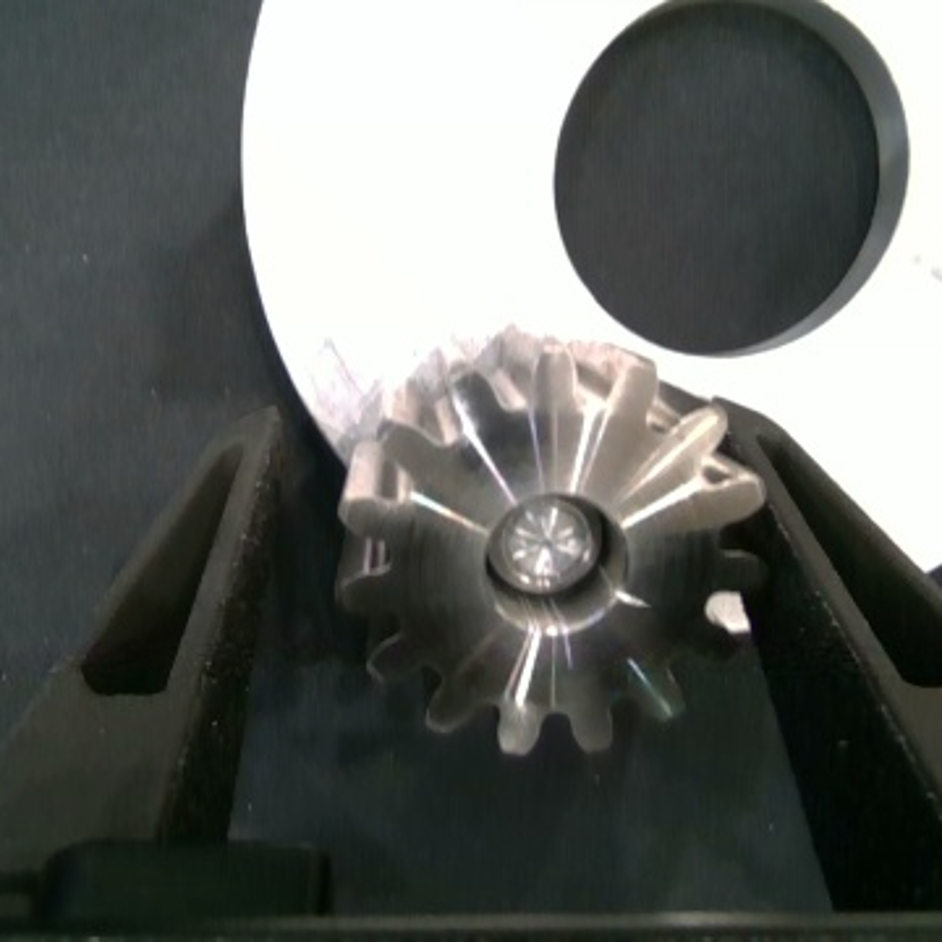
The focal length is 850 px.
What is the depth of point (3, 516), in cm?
13.9
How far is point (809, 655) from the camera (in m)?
0.089
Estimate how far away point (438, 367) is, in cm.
11.0
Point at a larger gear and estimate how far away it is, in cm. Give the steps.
Position in the image: (545, 566)
Edges: (344, 516), (756, 578)
Apparent size = sqrt((756 - 344)**2 + (578 - 516)**2) = 417 px
Actual size ~ 4.8 cm
Distance from the camera = focal length * actual size / apparent size = 850 * 4.8 / 417 = 9.8 cm
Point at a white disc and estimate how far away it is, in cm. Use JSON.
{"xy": [401, 213], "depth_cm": 11.7}
